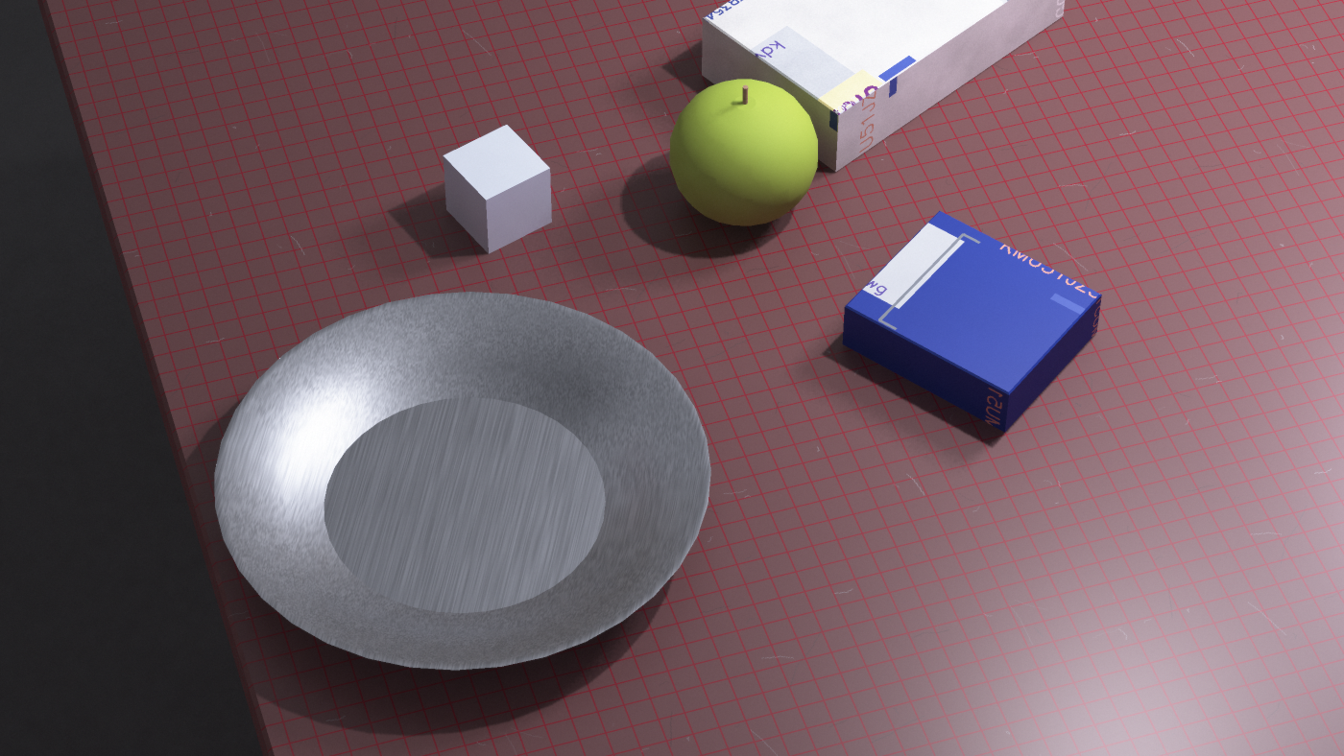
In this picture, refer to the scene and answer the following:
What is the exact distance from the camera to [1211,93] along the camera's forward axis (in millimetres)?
1792

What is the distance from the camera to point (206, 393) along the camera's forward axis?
1.66 metres

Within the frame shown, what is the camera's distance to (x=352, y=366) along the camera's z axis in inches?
64.85

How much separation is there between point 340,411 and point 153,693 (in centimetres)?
78.2

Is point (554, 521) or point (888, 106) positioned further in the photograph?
point (888, 106)

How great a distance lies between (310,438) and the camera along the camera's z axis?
64.01 inches

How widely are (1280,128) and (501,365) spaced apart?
41.2cm

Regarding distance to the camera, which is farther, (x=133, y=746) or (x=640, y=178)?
(x=133, y=746)

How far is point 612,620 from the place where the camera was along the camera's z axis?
1.54m

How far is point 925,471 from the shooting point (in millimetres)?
1627

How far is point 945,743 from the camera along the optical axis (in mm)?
1526

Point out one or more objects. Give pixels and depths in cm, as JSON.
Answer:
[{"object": "box", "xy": [972, 320], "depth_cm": 165.2}]

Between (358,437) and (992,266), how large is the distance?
0.995 feet

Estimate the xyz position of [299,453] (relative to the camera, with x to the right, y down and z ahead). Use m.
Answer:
(-0.167, 0.034, 1.620)

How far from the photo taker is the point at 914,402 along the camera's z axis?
5.428 feet

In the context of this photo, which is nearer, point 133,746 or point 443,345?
point 443,345

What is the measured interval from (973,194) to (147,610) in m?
0.87

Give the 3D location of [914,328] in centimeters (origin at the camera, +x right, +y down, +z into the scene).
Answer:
(11.0, -2.3, 164.8)
